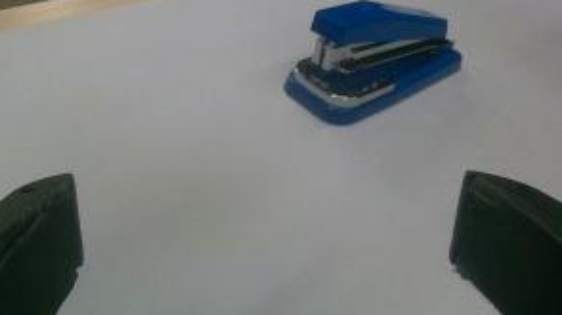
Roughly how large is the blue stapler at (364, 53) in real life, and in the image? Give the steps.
Actual size ≈ 11.6 cm
Endpoints: (285, 89), (442, 18)
Apparent size = √((442 - 285)² + (89 - 18)²) = 172 px
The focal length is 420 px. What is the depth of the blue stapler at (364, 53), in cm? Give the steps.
Distance = focal length · actual size / apparent size = 420 · 11.6 / 172 = 28.3 cm
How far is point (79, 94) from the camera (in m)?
0.27
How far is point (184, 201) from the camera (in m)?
0.20
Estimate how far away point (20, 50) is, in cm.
30.8
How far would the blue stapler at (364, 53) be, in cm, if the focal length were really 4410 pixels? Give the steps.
Distance = focal length · actual size / apparent size = 4410 · 11.6 / 172 = 297.4 cm
